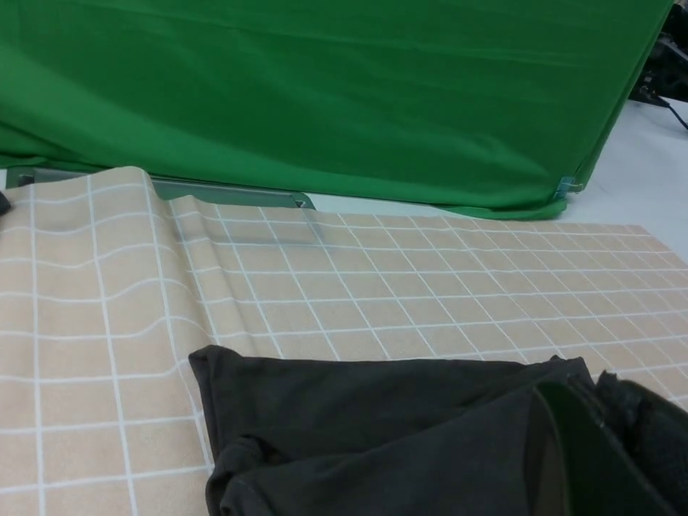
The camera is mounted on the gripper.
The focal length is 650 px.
What is the distance between the camera and the surface at column 669, row 114? Report lengths in cm. No need to be exact. Just the number.
Answer: 146
Quick one: depth of the surface at column 122, row 253? Report lengths in cm. No need to be exact. Just the number.
Answer: 50
What distance is there between the surface at column 122, row 253 and the surface at column 669, row 114? Report lengths in cm. No need to be exact. Just the number.
Answer: 135
For this image, determine the depth of the surface at column 264, row 441. Report lengths in cm. No need to be exact. Just the number.
Answer: 38
Is the surface at column 71, row 390 more distant from the camera than 20 centimetres?
Answer: Yes
